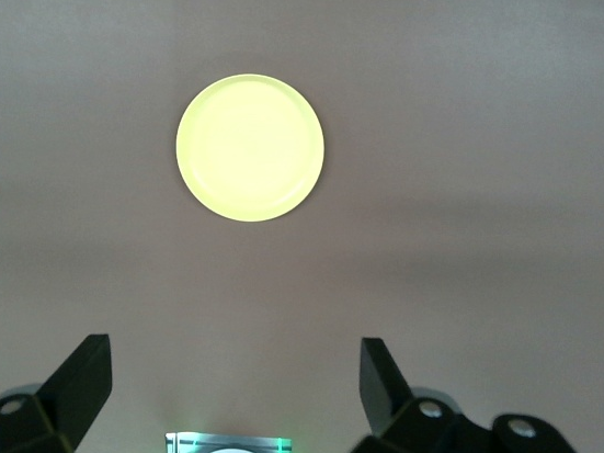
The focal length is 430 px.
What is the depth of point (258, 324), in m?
0.607
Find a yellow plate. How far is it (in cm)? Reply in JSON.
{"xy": [249, 145], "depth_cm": 54.5}
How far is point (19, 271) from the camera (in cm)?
59.7
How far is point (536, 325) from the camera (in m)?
0.597
